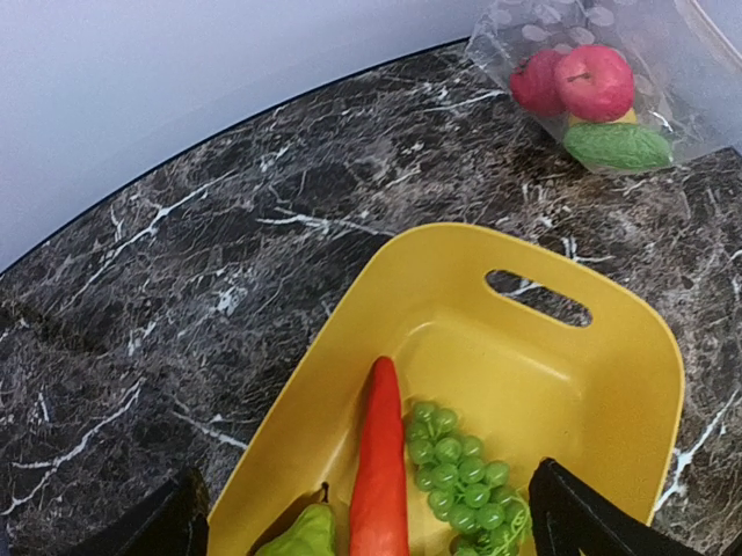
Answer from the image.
Q: Coming at the red apple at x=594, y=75 from the side nearest the gripper: is that from the right or left in the image?
A: left
Q: If the green fruit at x=615, y=145 were exchanged with the red-orange carrot, would the green fruit at x=615, y=145 have to travel rightward in the camera's view?
A: no
Q: If the image were cropped to keep only x >= width / 2, would the red apple be cut out?
A: no
Q: Should a centred tool travel towards or away from the right side of the frame to grab the green fruit at x=615, y=145?
A: towards
